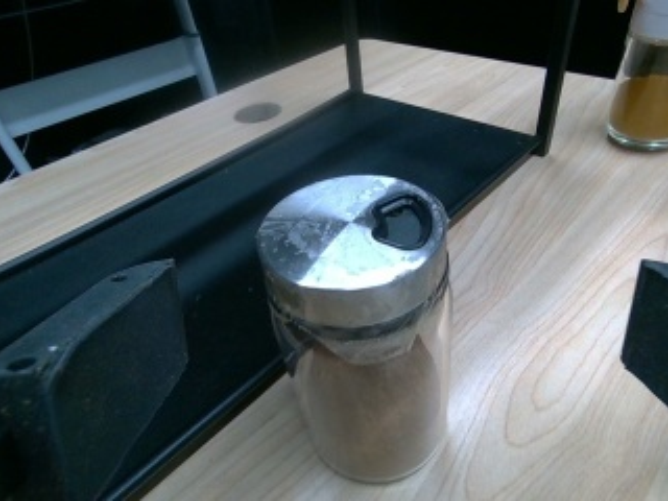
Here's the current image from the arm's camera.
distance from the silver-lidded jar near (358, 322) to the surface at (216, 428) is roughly 0.105 meters
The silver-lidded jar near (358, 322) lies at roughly 0.102 meters from the camera.
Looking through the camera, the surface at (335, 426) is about 0.135 meters away.
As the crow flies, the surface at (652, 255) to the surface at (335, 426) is 0.188 meters.
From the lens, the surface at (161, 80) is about 1.849 meters away.
